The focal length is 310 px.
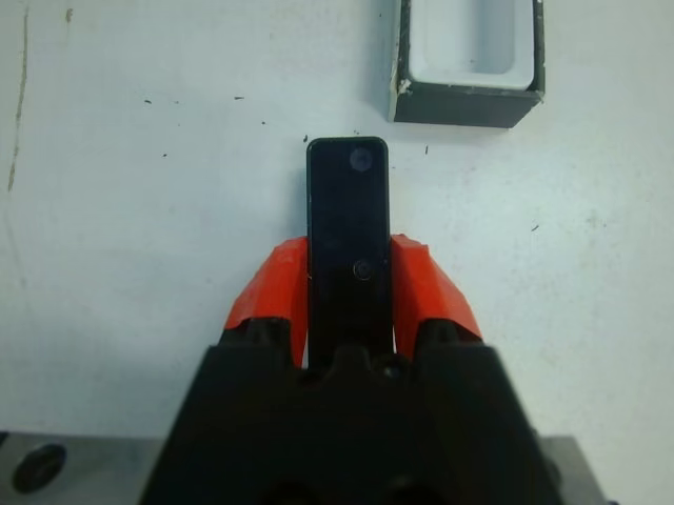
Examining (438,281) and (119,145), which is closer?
(438,281)

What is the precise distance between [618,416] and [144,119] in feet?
0.697

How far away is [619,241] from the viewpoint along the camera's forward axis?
0.394 ft

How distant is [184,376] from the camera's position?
0.115m

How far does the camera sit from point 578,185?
0.121m

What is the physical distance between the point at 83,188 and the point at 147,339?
0.062 meters

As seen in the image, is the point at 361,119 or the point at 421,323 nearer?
the point at 421,323

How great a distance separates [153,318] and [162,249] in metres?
0.026

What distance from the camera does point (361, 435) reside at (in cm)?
4.7

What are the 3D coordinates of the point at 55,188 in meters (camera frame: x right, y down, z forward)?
(-0.111, -0.032, 0.118)

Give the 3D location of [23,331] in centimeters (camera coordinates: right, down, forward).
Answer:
(-12.1, 2.2, 11.5)

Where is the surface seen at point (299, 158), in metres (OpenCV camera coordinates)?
(-0.018, -0.044, 0.120)

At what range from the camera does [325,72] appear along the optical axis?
0.122 m

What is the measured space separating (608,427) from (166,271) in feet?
0.574

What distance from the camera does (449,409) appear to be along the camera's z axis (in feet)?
0.166

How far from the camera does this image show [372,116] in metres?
0.121

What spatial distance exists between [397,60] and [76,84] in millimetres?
124

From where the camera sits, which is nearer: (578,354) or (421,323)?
(421,323)

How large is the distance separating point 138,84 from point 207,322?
9.6 cm

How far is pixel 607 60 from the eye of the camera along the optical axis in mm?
124

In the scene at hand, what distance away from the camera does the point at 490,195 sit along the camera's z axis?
12.0 cm
